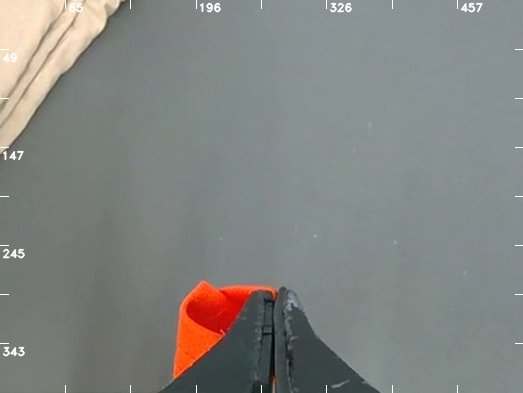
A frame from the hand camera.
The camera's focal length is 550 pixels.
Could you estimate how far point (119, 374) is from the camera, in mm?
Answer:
339 millimeters
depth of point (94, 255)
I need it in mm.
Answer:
359 millimeters
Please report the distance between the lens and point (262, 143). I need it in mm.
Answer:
396 millimeters
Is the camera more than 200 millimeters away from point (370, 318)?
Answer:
yep
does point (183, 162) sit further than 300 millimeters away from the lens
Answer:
yep
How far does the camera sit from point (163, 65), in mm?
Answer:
406 millimeters
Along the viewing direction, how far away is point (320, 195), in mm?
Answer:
389 millimeters
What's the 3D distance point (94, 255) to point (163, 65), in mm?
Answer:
147 millimeters
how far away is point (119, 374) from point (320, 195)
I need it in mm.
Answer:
179 millimeters
